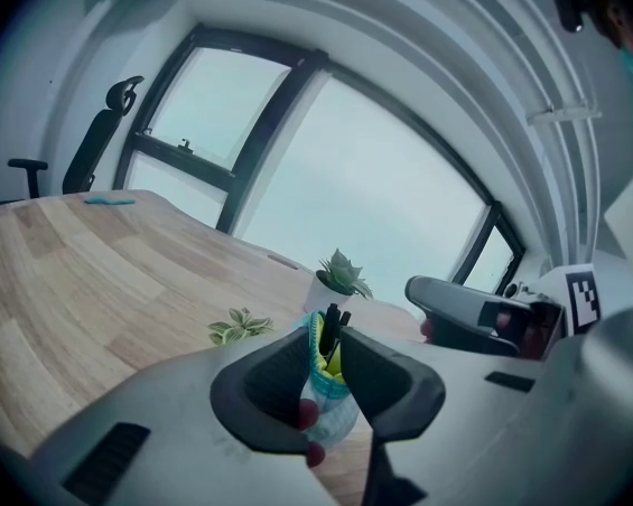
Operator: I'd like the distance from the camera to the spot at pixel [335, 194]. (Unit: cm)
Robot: ~92.1 cm
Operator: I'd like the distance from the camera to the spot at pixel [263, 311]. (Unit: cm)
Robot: ~34.0 cm
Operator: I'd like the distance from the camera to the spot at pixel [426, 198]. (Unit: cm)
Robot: ~95.7 cm
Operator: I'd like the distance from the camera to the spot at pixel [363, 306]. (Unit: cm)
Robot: ~61.0 cm
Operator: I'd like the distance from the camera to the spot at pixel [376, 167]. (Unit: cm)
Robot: ~88.5 cm
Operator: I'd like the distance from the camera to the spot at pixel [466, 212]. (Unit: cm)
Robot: ~100.2 cm
